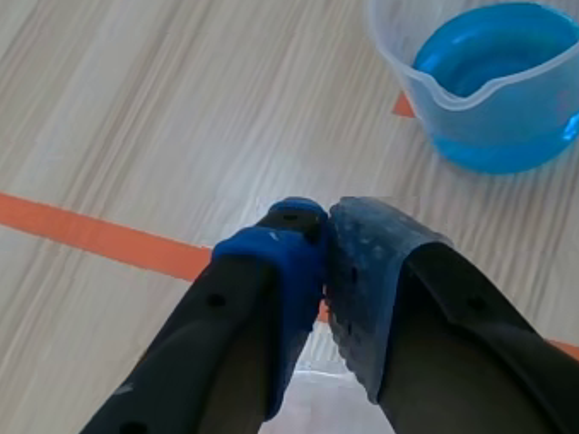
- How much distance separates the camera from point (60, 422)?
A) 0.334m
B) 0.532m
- A)
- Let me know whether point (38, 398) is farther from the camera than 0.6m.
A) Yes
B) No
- B)
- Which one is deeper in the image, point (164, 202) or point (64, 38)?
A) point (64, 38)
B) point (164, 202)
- A)
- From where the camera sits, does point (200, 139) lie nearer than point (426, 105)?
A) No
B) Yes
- A)
